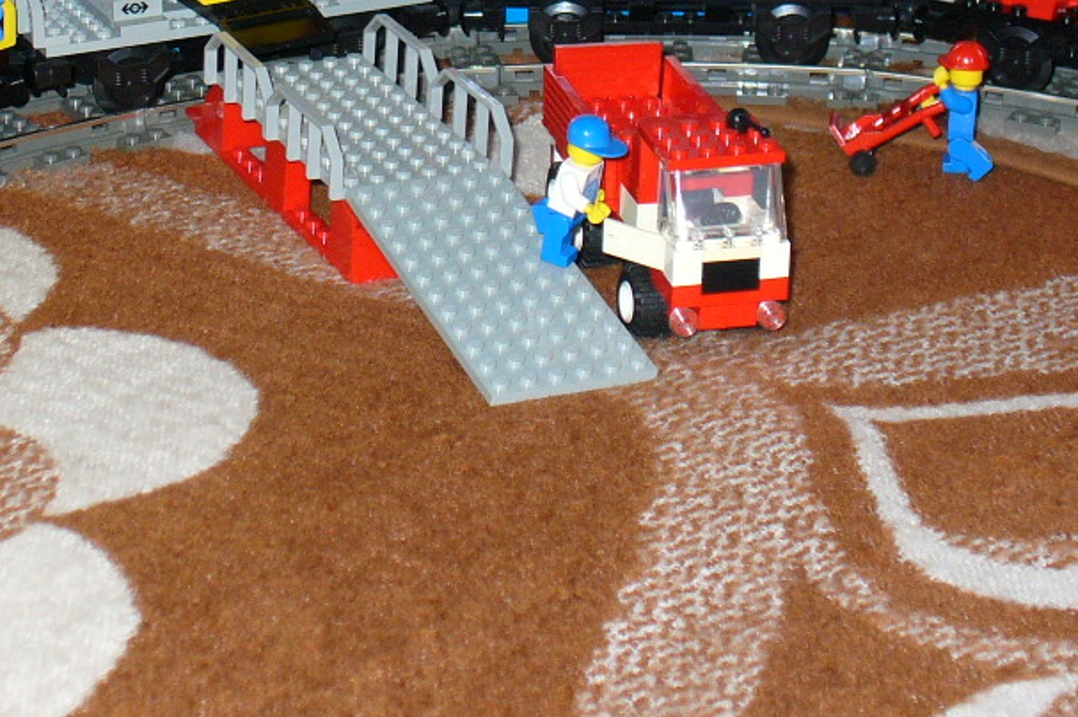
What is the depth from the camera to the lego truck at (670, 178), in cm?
87.3
